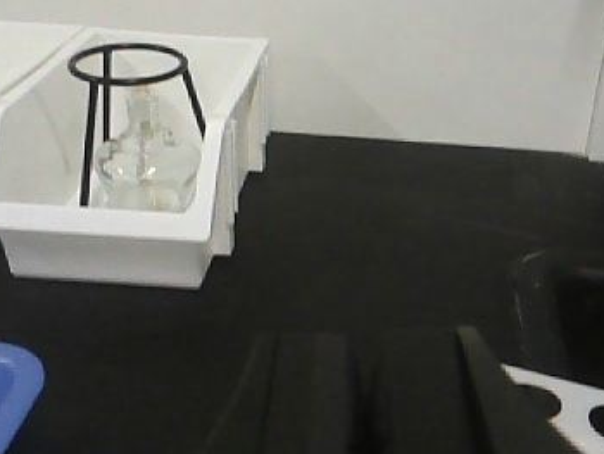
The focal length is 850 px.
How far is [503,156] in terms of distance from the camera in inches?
30.29

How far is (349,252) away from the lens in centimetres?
62.5

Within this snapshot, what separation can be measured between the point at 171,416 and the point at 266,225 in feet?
0.694

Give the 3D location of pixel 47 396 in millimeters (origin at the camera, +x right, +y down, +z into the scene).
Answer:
(-140, 93, 496)

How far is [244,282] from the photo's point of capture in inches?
23.35

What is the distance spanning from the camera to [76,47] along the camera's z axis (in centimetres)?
68.5

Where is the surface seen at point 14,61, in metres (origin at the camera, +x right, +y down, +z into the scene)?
(-0.240, -0.140, 0.733)

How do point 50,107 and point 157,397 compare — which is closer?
point 157,397

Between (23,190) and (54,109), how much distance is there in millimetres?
78

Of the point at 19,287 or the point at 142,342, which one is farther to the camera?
the point at 19,287

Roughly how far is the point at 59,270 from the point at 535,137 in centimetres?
43.6

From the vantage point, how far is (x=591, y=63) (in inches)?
28.91

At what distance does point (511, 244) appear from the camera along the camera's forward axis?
25.10 inches

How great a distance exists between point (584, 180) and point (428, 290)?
0.754ft

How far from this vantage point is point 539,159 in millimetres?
763

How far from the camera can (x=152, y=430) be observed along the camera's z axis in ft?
1.553

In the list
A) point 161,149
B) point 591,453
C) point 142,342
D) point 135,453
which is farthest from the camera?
point 161,149

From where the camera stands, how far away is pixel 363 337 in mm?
541

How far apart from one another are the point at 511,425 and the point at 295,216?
0.582m

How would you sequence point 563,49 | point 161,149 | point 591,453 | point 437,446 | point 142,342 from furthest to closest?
1. point 563,49
2. point 161,149
3. point 142,342
4. point 591,453
5. point 437,446

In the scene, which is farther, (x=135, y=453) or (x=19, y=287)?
(x=19, y=287)

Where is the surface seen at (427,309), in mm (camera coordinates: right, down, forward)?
(83, 55, 566)

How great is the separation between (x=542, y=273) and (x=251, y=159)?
0.260 meters
